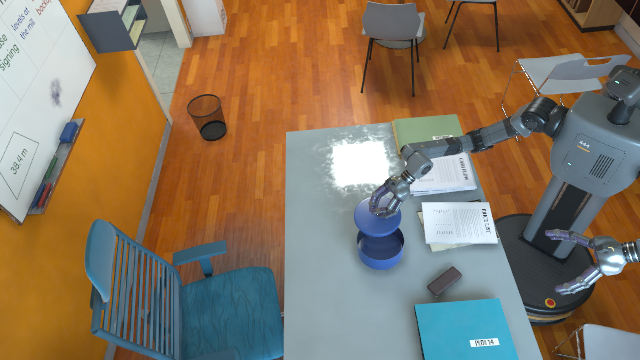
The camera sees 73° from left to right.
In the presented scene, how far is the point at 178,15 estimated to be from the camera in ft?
13.343

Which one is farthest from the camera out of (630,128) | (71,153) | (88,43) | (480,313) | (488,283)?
(88,43)

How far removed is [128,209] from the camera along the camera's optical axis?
2777 millimetres

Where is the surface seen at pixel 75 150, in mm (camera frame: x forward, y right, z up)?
(2268, -1278, 154)

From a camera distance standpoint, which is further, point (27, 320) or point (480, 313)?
point (27, 320)

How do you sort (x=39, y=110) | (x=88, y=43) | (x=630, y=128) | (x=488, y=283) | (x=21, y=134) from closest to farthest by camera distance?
(x=630, y=128), (x=488, y=283), (x=21, y=134), (x=39, y=110), (x=88, y=43)

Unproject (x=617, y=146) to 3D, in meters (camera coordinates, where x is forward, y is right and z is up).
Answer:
(1.452, 0.995, 0.112)

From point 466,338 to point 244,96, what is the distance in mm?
2823

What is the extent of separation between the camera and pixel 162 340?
1746 mm

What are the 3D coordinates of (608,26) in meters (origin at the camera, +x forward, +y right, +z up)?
(3.868, 2.572, 1.368)

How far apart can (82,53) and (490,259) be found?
7.664 feet

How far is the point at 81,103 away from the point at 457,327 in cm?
218.1

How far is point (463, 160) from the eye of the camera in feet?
6.844

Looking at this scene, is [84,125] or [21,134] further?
[84,125]

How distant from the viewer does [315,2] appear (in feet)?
15.309

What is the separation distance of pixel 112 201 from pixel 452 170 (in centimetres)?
194.9

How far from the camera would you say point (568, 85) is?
284.4 centimetres

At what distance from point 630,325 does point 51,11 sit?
3.378m

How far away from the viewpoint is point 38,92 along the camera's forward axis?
78.74 inches

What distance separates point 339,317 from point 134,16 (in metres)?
2.111

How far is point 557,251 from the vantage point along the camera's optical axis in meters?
2.245

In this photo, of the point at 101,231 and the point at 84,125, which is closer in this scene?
the point at 101,231

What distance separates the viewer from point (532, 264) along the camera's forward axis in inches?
89.74
